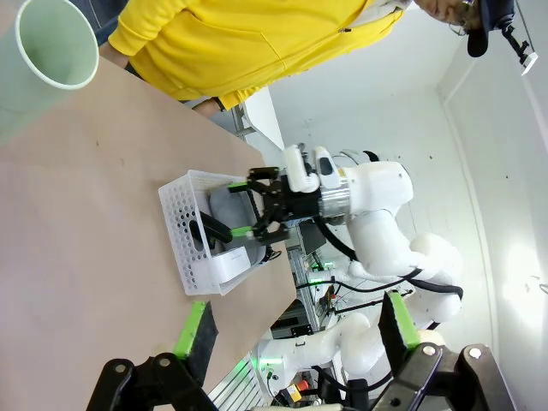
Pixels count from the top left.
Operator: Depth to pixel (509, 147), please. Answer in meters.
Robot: That's 2.2 m.
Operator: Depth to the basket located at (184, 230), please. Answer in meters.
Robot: That's 0.5 m.
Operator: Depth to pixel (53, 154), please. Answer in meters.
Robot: That's 0.3 m.
